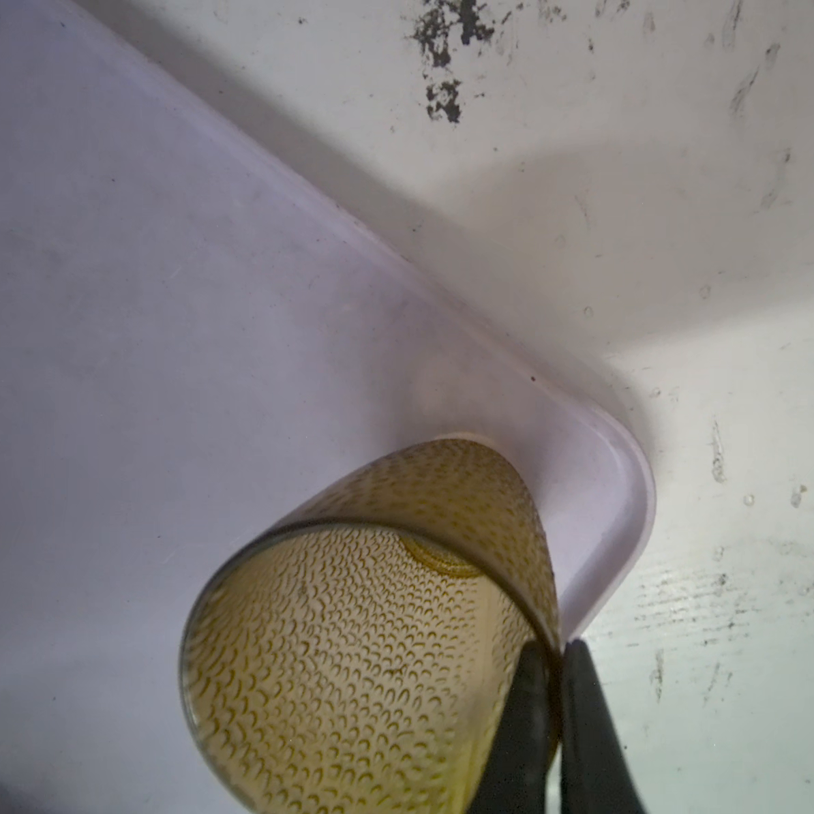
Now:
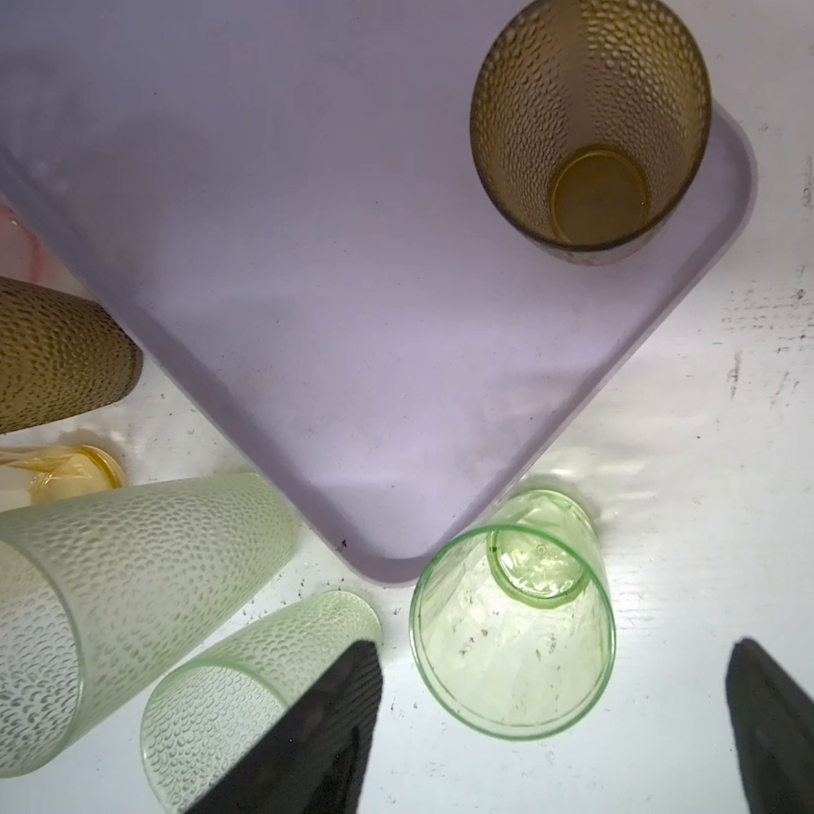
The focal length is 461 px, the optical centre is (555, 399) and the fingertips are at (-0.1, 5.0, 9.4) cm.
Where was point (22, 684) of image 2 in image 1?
out of view
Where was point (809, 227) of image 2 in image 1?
[724, 503]
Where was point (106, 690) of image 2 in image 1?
out of view
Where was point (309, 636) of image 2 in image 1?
out of view
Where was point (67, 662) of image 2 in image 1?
out of view
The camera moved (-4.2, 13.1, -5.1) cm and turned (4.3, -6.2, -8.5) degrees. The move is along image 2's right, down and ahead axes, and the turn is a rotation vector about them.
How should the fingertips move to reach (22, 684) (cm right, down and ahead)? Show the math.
Same point in image 1: out of view, so can't triangulate
Depth by eye ≈ 13.9 cm
Right of the camera ≈ -16.2 cm
Down from the camera ≈ 8.1 cm
From the fingertips = (right, down, depth) − fingertips = (-16.2, 8.1, 13.9) − (-0.1, 5.0, 9.4) = (-16.1, 3.1, 4.5) cm
Between the fingers? no
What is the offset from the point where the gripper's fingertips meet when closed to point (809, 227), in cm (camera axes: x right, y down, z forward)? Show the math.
Same point in image 1: (724, 503)
Lens distortion: small
Corrected for the turn = (724, 503) rotated by (-4.3, 6.2, 8.5) degrees = (766, 575)
Parallax in y = 575 − 227 = 348 px
Pixels from centre = 575 − 399 = 176 px
Depth = (focal length × move down − pixels from centre × move ahead) ÷ parallax = (461 × 13.1 − 176 × (-5.1)) ÷ 348 = (6039.1 − (-897.6)) ÷ 348 = 6936.7 ÷ 348 = 19.9 cm
Right of the camera ≈ 11.0 cm
Down from the camera ≈ -7.0 cm
From the fingertips = (right, down, depth) − fingertips = (11.0, -7.0, 19.9) − (-0.1, 5.0, 9.4) = (11.1, -12.0, 10.5) cm
Between the fingers? no
